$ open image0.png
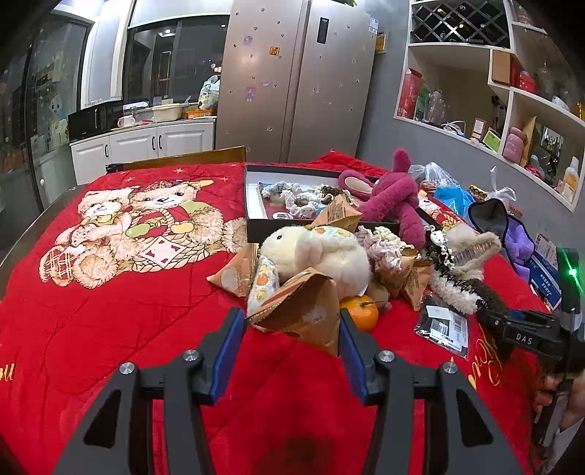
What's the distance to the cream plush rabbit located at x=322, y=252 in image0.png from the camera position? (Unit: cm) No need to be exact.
17
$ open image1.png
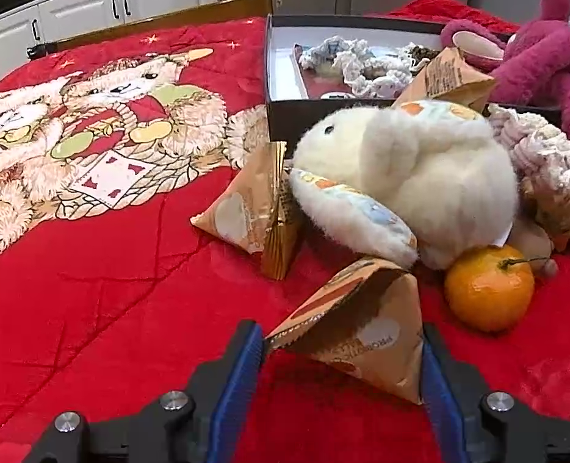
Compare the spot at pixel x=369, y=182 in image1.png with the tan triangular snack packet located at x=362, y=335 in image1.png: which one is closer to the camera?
tan triangular snack packet located at x=362, y=335 in image1.png
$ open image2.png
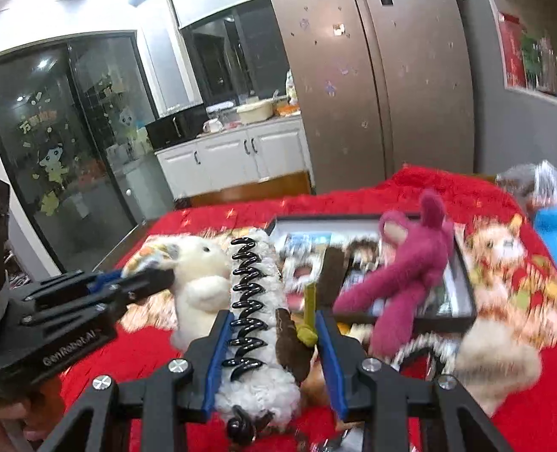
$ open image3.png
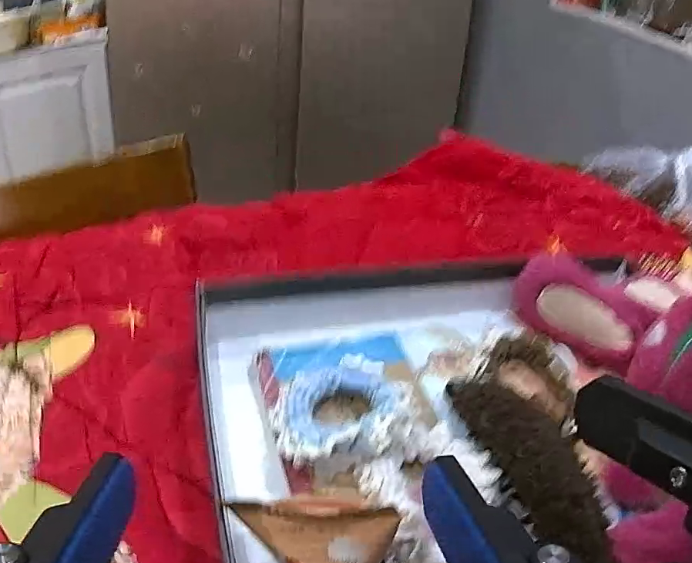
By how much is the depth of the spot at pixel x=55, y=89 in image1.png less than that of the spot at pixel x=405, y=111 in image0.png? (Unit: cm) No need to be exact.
59
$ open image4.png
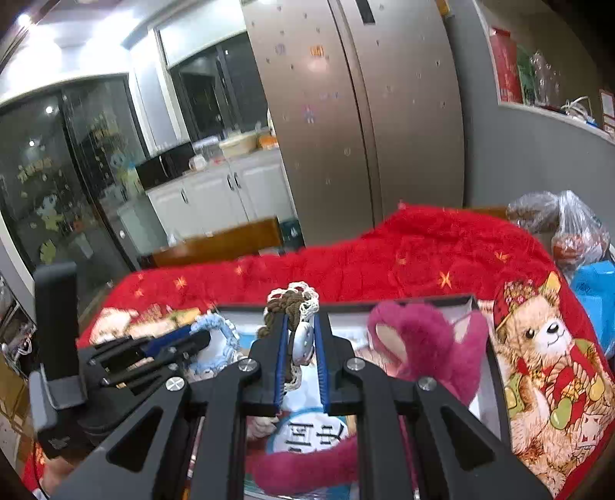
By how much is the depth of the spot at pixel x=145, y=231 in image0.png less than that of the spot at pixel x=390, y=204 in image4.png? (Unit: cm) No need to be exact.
83
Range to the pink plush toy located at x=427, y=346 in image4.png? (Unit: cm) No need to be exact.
10
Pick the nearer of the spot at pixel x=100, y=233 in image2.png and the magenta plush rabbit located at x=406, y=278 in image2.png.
magenta plush rabbit located at x=406, y=278 in image2.png
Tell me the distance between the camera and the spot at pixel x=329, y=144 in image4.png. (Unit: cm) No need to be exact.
97
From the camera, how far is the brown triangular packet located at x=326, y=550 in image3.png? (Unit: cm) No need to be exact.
13
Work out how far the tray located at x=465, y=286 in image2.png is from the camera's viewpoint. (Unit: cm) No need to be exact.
26
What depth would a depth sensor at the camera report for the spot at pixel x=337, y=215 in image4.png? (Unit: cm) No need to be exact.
118
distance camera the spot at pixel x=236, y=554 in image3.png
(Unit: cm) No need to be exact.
15
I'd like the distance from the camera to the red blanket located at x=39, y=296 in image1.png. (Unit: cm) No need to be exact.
16
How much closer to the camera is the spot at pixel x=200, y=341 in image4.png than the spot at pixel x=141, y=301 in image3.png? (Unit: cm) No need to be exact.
8
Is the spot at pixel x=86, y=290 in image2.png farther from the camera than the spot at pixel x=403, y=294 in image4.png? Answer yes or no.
no
